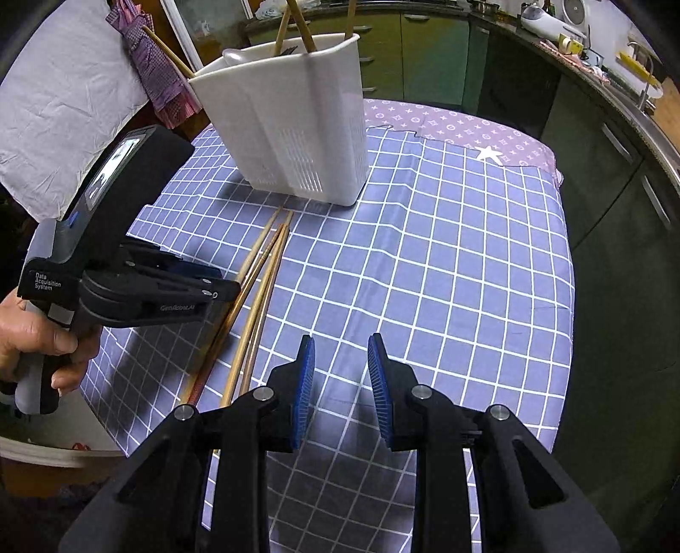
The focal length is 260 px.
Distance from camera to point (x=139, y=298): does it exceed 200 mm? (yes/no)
No
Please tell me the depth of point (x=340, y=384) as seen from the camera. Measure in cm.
18.5
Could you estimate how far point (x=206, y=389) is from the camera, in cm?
19.7
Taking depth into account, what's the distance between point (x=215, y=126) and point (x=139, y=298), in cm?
18.2
